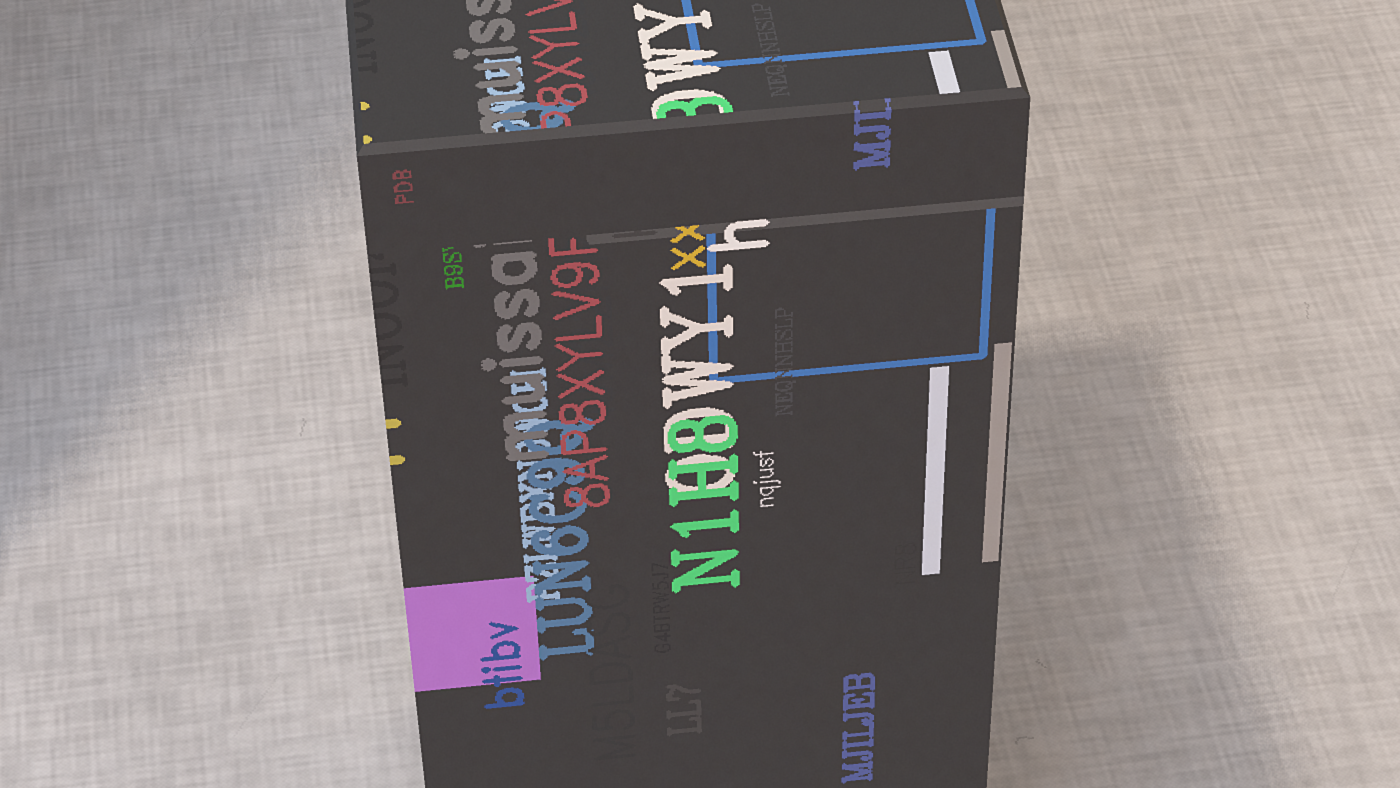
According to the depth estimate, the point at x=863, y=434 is 36 cm from the camera.
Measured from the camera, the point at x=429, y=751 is 39 cm away.
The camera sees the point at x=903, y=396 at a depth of 36 cm.
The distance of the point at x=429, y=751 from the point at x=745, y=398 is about 6 cm.
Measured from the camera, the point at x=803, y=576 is 38 cm away.
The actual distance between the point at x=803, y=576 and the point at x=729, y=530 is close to 1 cm.
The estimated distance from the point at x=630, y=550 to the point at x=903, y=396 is 4 cm.
